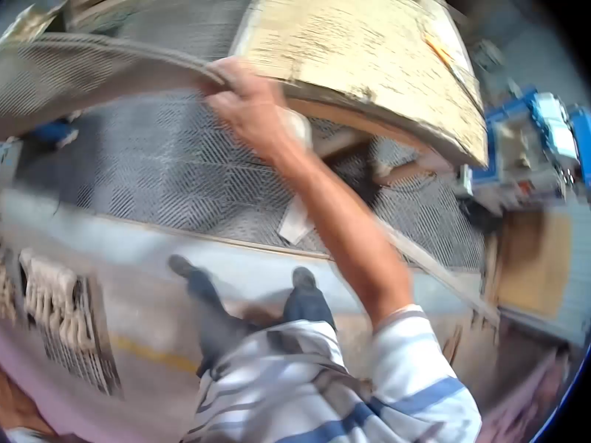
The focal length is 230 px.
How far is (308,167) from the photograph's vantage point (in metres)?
0.23

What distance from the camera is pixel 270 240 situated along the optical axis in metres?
1.23

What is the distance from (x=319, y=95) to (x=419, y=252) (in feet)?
4.01

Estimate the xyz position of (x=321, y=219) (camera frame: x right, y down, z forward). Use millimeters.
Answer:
(28, -2, 248)

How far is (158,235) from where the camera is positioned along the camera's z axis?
1.11 m

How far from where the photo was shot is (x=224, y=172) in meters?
1.18

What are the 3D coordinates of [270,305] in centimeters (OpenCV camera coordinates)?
(-10.0, 35.3, 90.0)

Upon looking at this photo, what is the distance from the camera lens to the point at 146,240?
1085mm

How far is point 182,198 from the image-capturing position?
1146mm

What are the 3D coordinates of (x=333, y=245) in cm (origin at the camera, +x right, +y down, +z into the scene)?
(4.4, 2.8, 25.7)

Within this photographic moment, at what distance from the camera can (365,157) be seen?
1.28m

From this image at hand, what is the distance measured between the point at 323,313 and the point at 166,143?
1.23 metres

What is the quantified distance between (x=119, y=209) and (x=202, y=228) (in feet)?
1.92

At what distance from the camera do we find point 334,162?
1.28m

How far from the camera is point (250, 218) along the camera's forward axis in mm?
1208
